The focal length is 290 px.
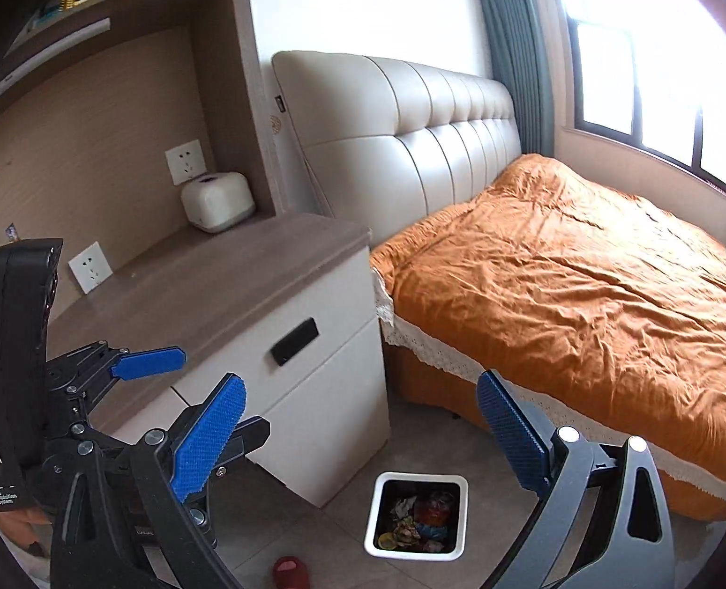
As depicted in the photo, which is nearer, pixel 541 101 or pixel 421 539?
pixel 421 539

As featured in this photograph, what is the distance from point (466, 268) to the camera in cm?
73.3

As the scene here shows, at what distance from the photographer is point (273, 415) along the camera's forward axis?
386mm

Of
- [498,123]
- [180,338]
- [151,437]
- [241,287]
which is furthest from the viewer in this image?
[498,123]

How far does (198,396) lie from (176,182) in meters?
0.48

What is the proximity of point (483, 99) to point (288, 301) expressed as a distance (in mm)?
1416

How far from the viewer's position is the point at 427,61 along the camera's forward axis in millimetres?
973

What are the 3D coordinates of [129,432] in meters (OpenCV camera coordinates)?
(-0.247, 0.146, 0.203)

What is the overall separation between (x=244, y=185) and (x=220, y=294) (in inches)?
10.45

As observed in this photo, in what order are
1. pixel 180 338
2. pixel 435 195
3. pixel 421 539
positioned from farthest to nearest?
pixel 435 195 > pixel 421 539 > pixel 180 338

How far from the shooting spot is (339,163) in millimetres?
637

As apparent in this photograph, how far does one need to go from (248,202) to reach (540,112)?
2.04m

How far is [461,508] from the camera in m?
0.46

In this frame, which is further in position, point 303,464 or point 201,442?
point 303,464

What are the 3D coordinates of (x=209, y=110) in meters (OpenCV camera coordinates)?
(-0.326, -0.393, 0.458)

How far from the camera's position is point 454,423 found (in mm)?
916

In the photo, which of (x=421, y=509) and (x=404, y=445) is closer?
(x=421, y=509)

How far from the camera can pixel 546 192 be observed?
1104 mm

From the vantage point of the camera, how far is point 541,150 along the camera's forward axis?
1571 mm

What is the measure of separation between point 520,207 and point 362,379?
3.214ft

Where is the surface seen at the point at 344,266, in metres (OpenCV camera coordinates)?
(-0.025, -0.039, 0.395)

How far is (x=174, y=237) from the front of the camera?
0.52m

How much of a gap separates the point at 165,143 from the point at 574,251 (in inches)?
46.21
